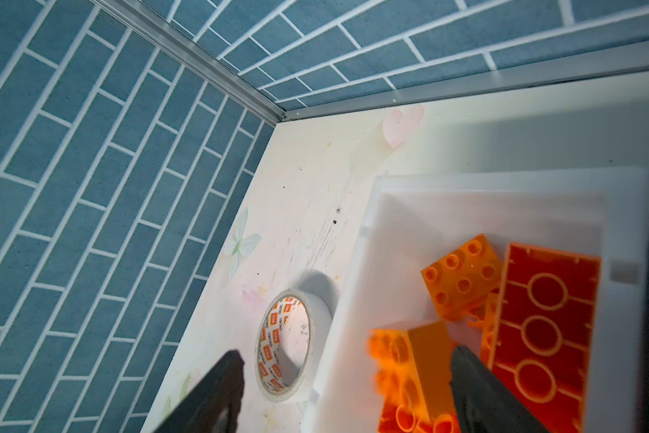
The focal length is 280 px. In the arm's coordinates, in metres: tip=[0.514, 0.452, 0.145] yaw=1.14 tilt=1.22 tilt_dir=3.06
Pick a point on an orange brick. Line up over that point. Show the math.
Orange brick: pixel (459, 279)
Where the gripper would land: (447, 378)
Gap right in the image: about 0.010 m
Gap up in the image: about 0.050 m
Image right, in the arm's axes = (cos(yaw), sin(yaw)) = (cos(1.14), sin(1.14)) = (0.418, 0.909)
Image up, in the arm's axes = (-sin(yaw), cos(yaw)) = (-0.909, 0.418)
Move = gap right * image right + gap up * image up = 0.010 * (0.418, 0.909) + 0.050 * (-0.909, 0.418) = (-0.041, 0.030) m
Target = tip + move = (0.514, 0.452) + (-0.041, 0.030) = (0.473, 0.482) m
Distance to move = sqrt((-0.041)^2 + 0.030^2) = 0.051 m
Lined up before moving (within 0.02 m)? 0.051 >= 0.02, so no
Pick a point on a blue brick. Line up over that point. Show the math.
Blue brick: pixel (526, 15)
Where the gripper would land: (447, 378)
Gap right in the image: about 0.106 m
Gap up in the image: about 0.212 m
Image right, in the arm's axes = (cos(yaw), sin(yaw)) = (cos(1.14), sin(1.14)) = (0.418, 0.909)
Image up, in the arm's axes = (-sin(yaw), cos(yaw)) = (-0.909, 0.418)
Move = gap right * image right + gap up * image up = 0.106 * (0.418, 0.909) + 0.212 * (-0.909, 0.418) = (-0.148, 0.185) m
Target = tip + move = (0.514, 0.452) + (-0.148, 0.185) = (0.366, 0.637) m
Distance to move = sqrt((-0.148)^2 + 0.185^2) = 0.237 m
Lined up before moving (within 0.02 m)? 0.237 >= 0.02, so no
